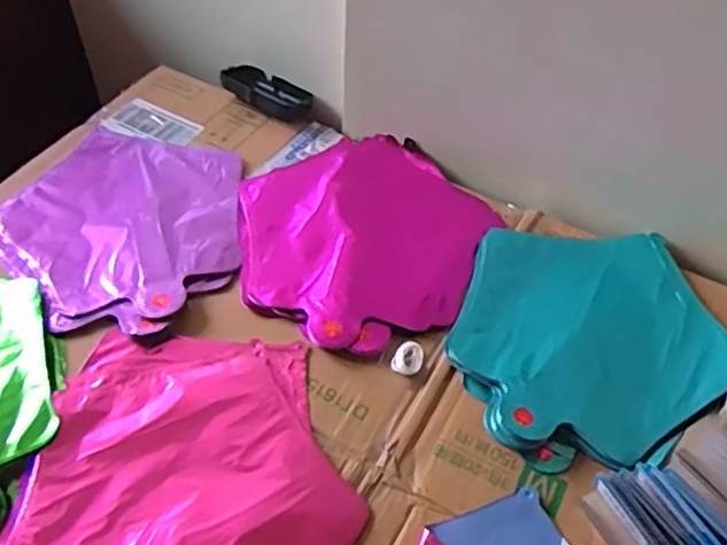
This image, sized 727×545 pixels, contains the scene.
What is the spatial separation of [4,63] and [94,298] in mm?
601

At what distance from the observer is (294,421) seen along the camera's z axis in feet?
1.735

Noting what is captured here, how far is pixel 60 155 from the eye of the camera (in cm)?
73.8

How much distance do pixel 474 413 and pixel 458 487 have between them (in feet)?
0.210

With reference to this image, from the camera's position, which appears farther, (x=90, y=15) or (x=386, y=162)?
(x=90, y=15)

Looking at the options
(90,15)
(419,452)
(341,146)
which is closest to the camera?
(419,452)

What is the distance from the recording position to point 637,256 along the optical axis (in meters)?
0.660

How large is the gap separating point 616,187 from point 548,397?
25.2cm

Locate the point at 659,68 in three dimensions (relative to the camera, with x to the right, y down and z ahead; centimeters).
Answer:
(26.8, -18.5, 64.2)

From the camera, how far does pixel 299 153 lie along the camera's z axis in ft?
2.471

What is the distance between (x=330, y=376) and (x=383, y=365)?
46mm

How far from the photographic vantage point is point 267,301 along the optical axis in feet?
1.980

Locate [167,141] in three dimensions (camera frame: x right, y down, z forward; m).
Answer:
(-0.219, -0.144, 0.764)

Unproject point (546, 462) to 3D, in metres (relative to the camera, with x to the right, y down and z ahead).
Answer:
(0.138, 0.145, 0.523)

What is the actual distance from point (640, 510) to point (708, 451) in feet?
0.254

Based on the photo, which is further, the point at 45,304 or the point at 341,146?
the point at 341,146

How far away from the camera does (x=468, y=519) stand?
1.618 feet

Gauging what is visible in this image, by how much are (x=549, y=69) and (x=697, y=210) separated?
19.8 cm

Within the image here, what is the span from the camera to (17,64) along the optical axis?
1.012 meters

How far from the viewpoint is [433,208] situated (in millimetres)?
691

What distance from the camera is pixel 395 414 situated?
0.548m

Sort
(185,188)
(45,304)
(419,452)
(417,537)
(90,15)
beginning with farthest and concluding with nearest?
(90,15) > (185,188) > (45,304) > (419,452) > (417,537)

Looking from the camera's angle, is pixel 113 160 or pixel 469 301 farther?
pixel 113 160
